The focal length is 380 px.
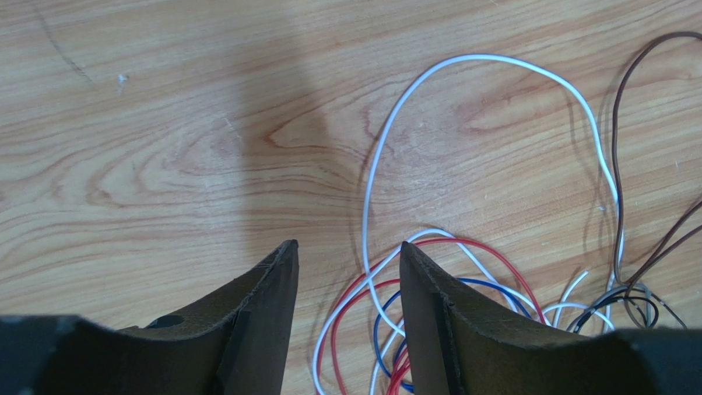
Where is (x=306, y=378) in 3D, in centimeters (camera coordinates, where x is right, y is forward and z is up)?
(-2.4, 20.0, -9.7)

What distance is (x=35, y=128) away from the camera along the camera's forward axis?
5.54 inches

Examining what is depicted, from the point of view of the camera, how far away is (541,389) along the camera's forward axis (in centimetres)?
4.6

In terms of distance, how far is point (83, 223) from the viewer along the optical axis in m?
0.155

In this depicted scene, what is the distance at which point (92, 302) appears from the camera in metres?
0.168

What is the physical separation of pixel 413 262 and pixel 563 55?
0.114 m

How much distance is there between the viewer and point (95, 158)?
5.81 inches

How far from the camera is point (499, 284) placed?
0.195 meters

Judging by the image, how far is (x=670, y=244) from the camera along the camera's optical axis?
0.204 m

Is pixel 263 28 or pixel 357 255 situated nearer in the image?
pixel 263 28

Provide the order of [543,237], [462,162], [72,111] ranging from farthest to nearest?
[543,237]
[462,162]
[72,111]

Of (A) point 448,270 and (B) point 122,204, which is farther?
(A) point 448,270

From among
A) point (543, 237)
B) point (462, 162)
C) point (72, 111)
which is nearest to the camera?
point (72, 111)

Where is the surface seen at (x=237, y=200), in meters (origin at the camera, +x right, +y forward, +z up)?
(-0.049, 0.161, -0.001)

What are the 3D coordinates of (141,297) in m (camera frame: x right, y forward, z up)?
(-0.095, 0.170, -0.045)

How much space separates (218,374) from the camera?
0.198 feet

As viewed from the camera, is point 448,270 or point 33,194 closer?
point 33,194

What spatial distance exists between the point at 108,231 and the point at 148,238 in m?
0.016

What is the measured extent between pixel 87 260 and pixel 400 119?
14.7 cm

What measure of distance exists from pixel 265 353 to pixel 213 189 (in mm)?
86

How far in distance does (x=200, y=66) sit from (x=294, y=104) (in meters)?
0.037

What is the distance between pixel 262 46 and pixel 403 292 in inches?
4.15

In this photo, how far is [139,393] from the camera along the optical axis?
4.4 cm
